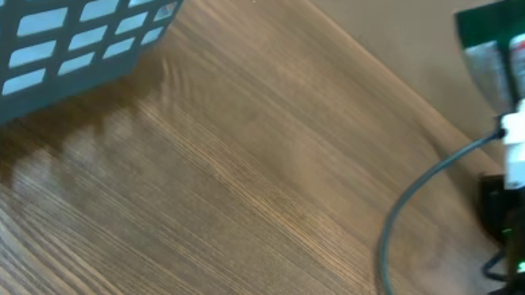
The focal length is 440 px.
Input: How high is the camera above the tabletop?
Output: approximately 25.3 cm
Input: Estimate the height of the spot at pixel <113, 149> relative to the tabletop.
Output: approximately 0.0 cm
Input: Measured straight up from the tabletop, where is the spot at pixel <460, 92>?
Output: approximately 3.8 cm
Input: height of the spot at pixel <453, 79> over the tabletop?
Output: approximately 4.5 cm
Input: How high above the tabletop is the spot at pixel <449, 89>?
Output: approximately 3.2 cm
